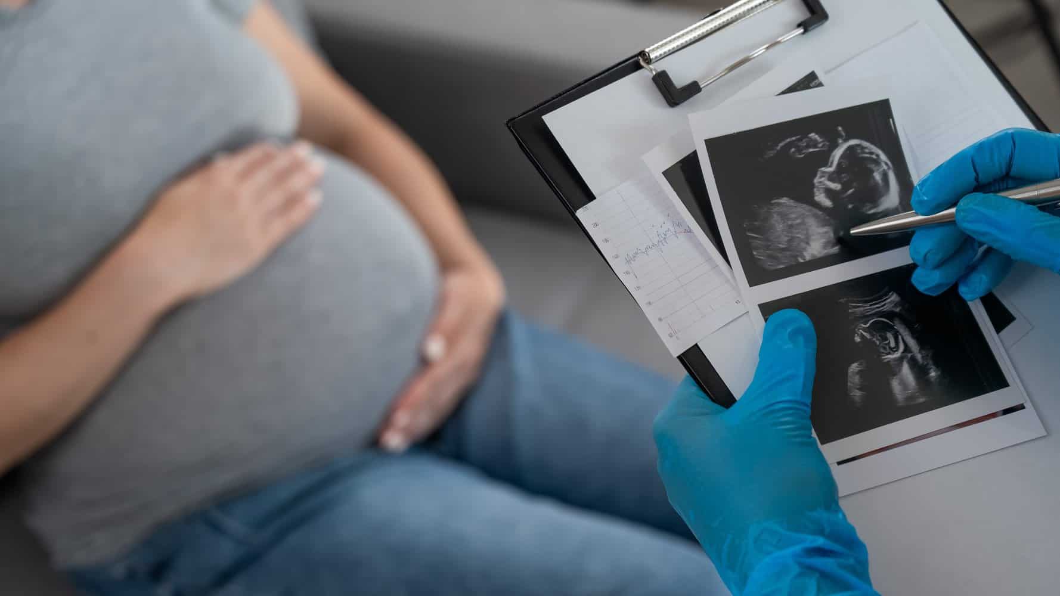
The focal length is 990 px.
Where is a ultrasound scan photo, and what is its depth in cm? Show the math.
Position in the image: (890, 352)
Opposite edges: (763, 316), (997, 360)
Size in the image = √((997 − 763)² + (360 − 316)²) = 238 px
Actual size ≈ 12.0 cm
Distance = focal length × actual size / size in the image = 990 × 12.0 / 238 = 49.9 cm
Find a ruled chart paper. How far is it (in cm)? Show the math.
Position in the image: (662, 262)
Opposite edges: (608, 192), (712, 332)
Size in the image = √((712 − 608)² + (332 − 192)²) = 174 px
Actual size ≈ 8.4 cm
Distance = focal length × actual size / size in the image = 990 × 8.4 / 174 = 47.8 cm
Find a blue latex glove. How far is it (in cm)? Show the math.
Position in the image: (761, 477)
Opposite edges: (769, 318), (791, 592)
Size in the image = √((791 − 769)² + (592 − 318)²) = 275 px
Actual size ≈ 13.8 cm
Distance = focal length × actual size / size in the image = 990 × 13.8 / 275 = 49.7 cm
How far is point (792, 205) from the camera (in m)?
0.49
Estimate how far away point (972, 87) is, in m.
0.51
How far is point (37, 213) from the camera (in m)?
0.60
